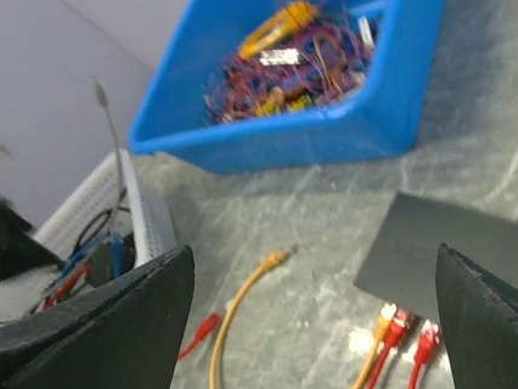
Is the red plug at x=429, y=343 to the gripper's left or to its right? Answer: right
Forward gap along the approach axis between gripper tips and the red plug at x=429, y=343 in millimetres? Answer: 76
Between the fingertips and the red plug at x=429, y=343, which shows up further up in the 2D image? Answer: the fingertips
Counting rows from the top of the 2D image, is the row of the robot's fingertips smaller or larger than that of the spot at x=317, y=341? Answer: smaller
